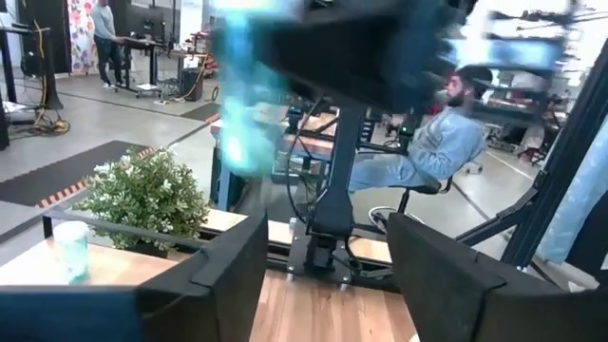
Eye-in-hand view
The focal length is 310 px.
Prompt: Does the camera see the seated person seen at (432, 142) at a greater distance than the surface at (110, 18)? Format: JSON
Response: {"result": false}

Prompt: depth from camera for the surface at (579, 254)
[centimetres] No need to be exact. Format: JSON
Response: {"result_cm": 238}

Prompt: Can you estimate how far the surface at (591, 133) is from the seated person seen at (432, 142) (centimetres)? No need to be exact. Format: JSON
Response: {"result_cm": 139}

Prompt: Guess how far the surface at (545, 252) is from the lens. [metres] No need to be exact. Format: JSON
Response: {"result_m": 2.47}

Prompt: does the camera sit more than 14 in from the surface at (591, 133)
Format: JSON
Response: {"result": true}

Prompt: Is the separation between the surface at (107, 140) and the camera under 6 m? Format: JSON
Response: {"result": true}

